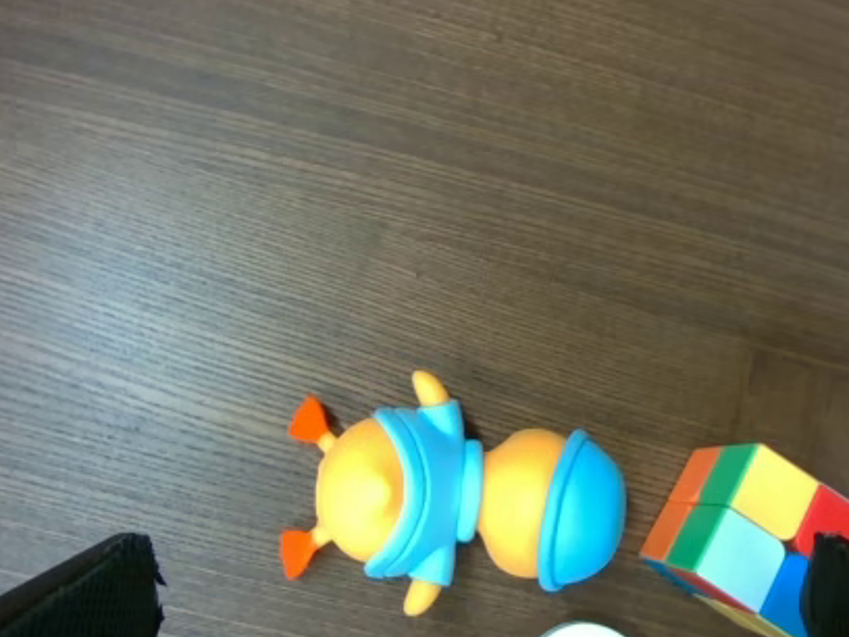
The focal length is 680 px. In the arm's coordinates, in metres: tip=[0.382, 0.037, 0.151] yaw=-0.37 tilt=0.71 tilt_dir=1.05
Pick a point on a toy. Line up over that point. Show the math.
Toy: pixel (415, 492)
Spot straight below the gripper: (428, 528)
Error right in the image ≈ -0.005 m
Error up in the image ≈ 0.011 m
Image right, in the arm's axes = (cos(yaw), sin(yaw)) = (cos(-0.37), sin(-0.37)) = (0.932, -0.362)
Image up, in the arm's axes = (-sin(yaw), cos(yaw)) = (0.362, 0.932)
Move = error right · image right + error up · image up = -0.005 · (0.932, -0.362) + 0.011 · (0.362, 0.932) = (-0.001, 0.012) m
New position = tip + move = (0.382, 0.037) + (-0.001, 0.012) = (0.381, 0.049) m
Distance to move = √((-0.001)² + 0.012²) = 0.012 m
Lined up already (within 0.02 m)? 0.012 < 0.02, so yes
